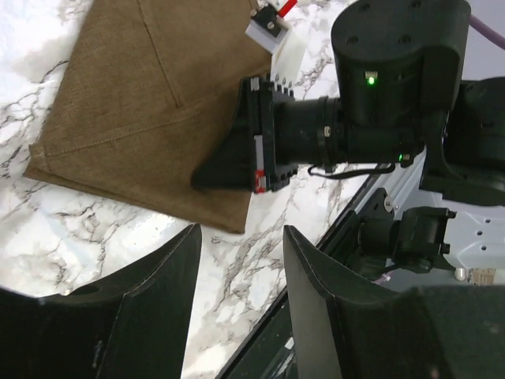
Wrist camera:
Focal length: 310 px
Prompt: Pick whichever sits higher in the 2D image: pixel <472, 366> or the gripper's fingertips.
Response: the gripper's fingertips

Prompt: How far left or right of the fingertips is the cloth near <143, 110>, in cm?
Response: 10.1 cm left

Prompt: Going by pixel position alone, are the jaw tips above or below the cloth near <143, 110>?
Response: below

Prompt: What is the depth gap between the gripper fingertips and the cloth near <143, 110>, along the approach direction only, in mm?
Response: approximately 171 mm

